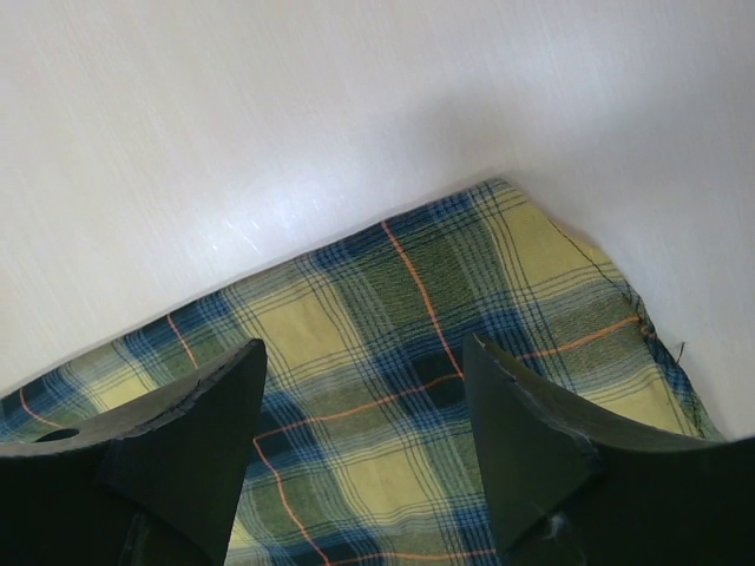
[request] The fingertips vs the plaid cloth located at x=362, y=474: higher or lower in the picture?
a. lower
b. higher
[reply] b
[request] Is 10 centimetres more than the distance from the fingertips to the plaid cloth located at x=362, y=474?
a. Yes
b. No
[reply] b
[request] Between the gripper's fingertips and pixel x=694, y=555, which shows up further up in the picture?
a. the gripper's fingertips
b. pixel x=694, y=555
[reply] a
